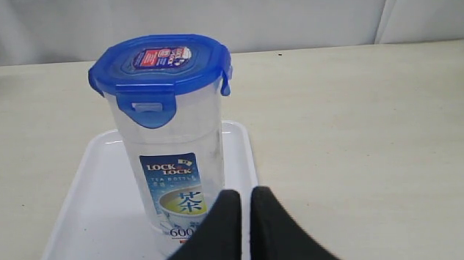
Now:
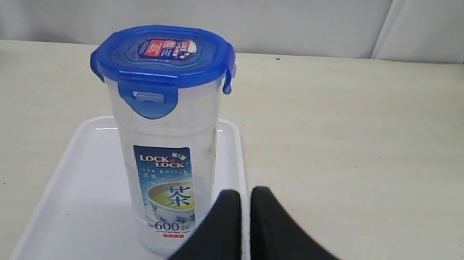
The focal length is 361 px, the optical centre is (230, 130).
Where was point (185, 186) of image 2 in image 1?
[195, 191]
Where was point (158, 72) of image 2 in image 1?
[154, 81]
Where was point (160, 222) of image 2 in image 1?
[175, 229]
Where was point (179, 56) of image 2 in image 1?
[174, 64]
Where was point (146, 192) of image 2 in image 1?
[157, 200]
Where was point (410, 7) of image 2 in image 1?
out of view
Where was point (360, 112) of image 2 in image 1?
[367, 99]
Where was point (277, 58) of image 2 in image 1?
[279, 54]
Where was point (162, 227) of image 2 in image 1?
[177, 234]
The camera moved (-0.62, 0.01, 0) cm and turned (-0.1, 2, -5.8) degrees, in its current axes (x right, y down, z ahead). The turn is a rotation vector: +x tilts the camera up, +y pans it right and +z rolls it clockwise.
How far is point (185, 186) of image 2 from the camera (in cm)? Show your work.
In image 1: (195, 191)
Lens distortion: small
With the camera's turn undone = (195, 191) rotated by (0.1, -2, 5.8) degrees = (176, 186)
Disparity in x = 176 - 185 = -9 px, too small to triangulate
Depth by eye ≈ 25.1 cm
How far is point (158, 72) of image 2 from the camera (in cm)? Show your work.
In image 1: (154, 81)
Lens distortion: small
With the camera's turn undone = (154, 81) rotated by (0.1, -2, 5.8) degrees = (146, 72)
Disparity in x = 146 - 158 = -12 px
Pixels from centre = 146 - 230 = -84 px
Depth = (focal length × move right - pixels from centre × move ahead) / disparity = (361 × (-0.62) - (-84) × 0) / (-12) = (-223.82 - 0) / (-12) = -223.82 / (-12) = 18.7 cm
